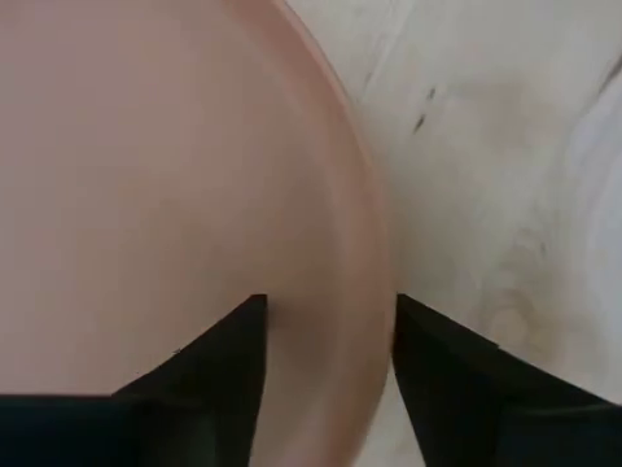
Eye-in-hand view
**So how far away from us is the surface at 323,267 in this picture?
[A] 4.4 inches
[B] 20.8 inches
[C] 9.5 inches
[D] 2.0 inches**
[A]

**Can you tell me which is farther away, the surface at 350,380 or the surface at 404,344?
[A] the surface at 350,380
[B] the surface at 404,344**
[A]

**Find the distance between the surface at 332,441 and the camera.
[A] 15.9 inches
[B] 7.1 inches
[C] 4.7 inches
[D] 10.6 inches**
[C]

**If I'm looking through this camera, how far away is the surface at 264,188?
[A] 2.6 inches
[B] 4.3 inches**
[B]

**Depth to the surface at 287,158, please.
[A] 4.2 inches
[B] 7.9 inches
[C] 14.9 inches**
[A]

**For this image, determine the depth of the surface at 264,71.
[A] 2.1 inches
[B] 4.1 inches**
[B]

